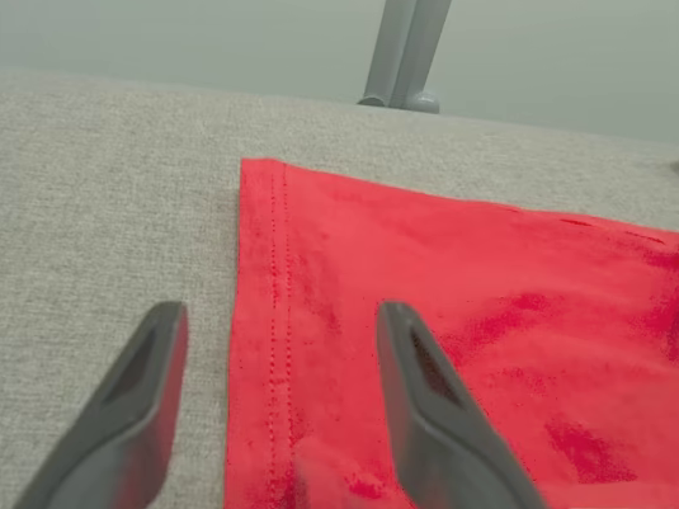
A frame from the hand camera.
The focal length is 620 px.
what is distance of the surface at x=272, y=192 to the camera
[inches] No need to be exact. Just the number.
9

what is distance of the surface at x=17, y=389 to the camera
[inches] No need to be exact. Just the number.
6

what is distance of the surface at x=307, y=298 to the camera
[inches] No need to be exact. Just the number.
8

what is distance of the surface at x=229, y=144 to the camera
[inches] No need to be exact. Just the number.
11

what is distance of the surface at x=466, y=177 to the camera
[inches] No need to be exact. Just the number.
12

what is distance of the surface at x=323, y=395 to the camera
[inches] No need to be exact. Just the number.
7

